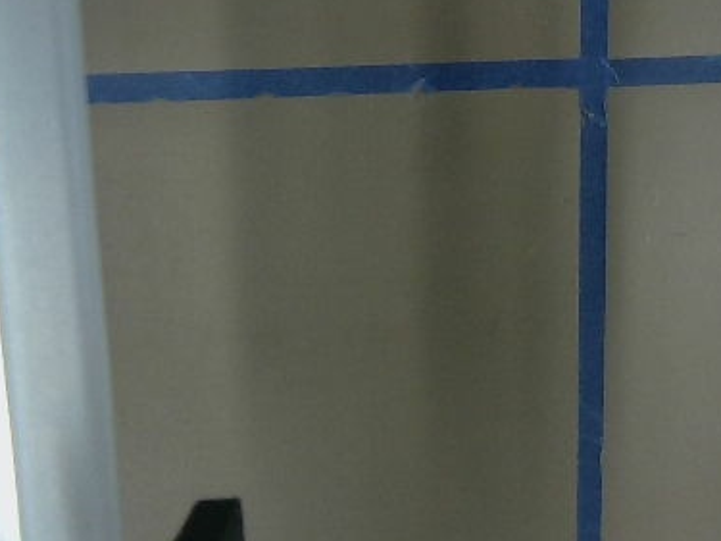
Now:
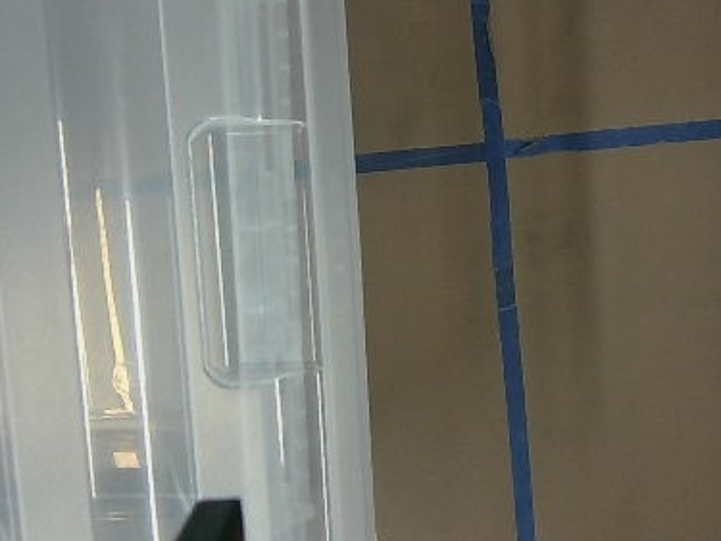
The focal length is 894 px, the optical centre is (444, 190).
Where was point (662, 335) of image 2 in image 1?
[168, 382]
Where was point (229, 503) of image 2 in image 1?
on the gripper
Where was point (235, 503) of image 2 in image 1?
on the gripper
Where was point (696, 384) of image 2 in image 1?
[222, 450]
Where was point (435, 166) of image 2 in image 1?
out of view
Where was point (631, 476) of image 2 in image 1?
out of view
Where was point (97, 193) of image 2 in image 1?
out of view
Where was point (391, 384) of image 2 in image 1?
out of view
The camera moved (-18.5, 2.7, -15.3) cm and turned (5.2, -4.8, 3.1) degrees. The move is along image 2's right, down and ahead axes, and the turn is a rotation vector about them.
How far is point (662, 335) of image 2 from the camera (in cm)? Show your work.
Match in image 1: (168, 382)
Lens distortion: small
With the camera's turn undone = (168, 382) rotated by (-5.2, 4.8, -3.1) degrees = (255, 476)
Parallax in x = 255 − 662 = -407 px
Pixels from centre = 255 − 444 = -189 px
Depth = (focal length × move right − pixels from centre × move ahead) ÷ parallax = (894 × (-18.5) − (-189) × (-15.3)) ÷ (-407) = (-16539 − 2891.7) ÷ (-407) = -19430.7 ÷ (-407) = 47.7 cm
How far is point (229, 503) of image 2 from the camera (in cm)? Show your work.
Match in image 1: it moves with the camera, so can't triangulate
Depth ≈ 14.3 cm
